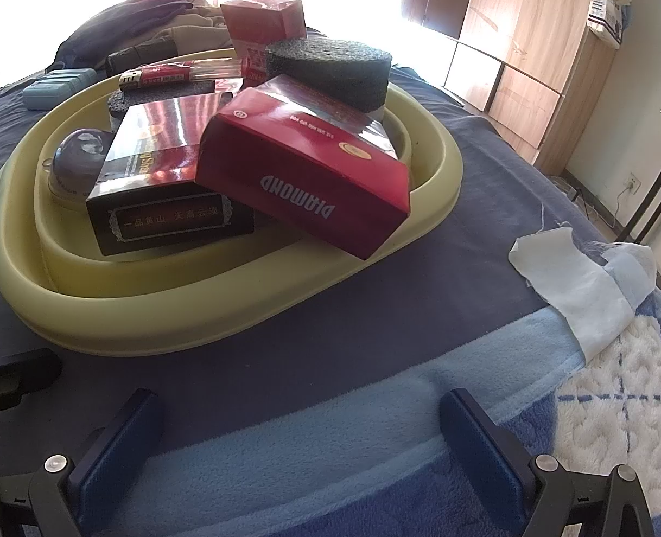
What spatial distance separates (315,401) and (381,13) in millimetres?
2255

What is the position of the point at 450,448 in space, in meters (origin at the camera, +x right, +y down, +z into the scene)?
(0.047, 0.067, 0.111)

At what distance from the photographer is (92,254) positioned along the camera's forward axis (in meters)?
0.13

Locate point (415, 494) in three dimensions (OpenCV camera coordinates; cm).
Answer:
(3.2, 7.9, 9.9)

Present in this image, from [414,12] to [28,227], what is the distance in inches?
90.54

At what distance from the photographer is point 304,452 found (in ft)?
0.35

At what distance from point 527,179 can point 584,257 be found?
0.289 feet

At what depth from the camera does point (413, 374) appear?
13.6 cm

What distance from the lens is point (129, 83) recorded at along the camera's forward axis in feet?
0.53

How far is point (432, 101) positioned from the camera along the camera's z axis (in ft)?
1.02

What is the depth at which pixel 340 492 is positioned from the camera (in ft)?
0.32

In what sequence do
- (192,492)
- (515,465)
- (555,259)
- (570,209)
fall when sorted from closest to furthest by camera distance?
1. (515,465)
2. (192,492)
3. (555,259)
4. (570,209)

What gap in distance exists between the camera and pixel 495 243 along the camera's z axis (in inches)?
7.81

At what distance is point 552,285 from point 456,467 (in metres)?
0.13

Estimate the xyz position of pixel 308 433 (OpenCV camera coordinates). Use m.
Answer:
(-0.007, 0.059, 0.113)

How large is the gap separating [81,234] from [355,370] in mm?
148

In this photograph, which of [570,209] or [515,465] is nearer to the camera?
[515,465]

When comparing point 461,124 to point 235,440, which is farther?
point 461,124

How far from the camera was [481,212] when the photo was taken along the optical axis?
0.705 feet

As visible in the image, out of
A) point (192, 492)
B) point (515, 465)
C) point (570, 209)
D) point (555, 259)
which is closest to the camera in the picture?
point (515, 465)

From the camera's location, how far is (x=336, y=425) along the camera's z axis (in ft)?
0.38

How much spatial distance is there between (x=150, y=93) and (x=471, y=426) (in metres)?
0.23
